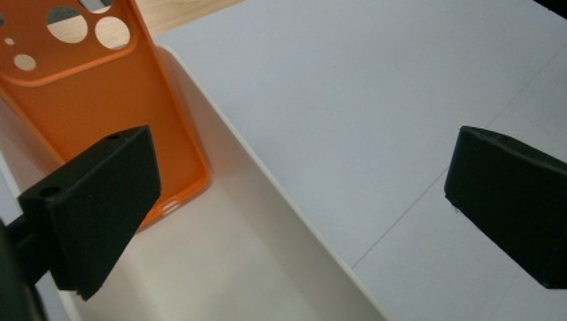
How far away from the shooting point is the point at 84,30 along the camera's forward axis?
1.036 ft

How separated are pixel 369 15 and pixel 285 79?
16.9 centimetres

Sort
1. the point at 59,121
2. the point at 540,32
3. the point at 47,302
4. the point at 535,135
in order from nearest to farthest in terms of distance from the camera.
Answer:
the point at 59,121, the point at 47,302, the point at 535,135, the point at 540,32

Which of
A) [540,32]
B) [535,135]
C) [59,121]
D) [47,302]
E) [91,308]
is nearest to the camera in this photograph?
[91,308]

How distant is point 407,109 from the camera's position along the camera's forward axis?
0.303 m

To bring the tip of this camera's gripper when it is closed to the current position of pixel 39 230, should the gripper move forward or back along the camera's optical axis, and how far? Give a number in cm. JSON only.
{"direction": "back", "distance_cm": 5.3}

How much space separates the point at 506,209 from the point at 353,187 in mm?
180

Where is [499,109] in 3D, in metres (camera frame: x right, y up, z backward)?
(0.242, 0.058, -0.323)

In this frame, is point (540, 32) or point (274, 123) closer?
point (274, 123)

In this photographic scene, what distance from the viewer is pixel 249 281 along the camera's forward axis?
0.657 ft

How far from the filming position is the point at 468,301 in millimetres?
217

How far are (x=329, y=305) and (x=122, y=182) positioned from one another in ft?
0.472

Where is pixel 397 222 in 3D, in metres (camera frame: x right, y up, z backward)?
(0.094, -0.051, -0.239)

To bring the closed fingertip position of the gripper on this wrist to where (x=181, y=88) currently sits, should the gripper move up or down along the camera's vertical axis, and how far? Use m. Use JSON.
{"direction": "up", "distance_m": 0.042}

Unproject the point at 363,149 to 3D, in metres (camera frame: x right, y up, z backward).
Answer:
(0.074, 0.011, -0.270)

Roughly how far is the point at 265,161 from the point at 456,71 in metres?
0.263

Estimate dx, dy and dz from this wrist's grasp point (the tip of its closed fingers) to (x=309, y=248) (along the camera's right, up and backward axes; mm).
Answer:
(8, -48, -35)

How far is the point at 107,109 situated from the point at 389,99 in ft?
0.845

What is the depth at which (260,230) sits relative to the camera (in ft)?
0.671

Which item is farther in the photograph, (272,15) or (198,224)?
(272,15)

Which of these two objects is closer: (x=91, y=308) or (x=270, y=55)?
(x=91, y=308)

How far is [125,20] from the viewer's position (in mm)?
158

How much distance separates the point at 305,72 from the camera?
0.308m

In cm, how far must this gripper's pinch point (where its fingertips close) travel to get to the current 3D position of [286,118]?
17.1

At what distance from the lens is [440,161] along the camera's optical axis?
0.276 m

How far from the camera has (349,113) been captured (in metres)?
0.289

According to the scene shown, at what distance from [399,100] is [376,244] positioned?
0.159 m
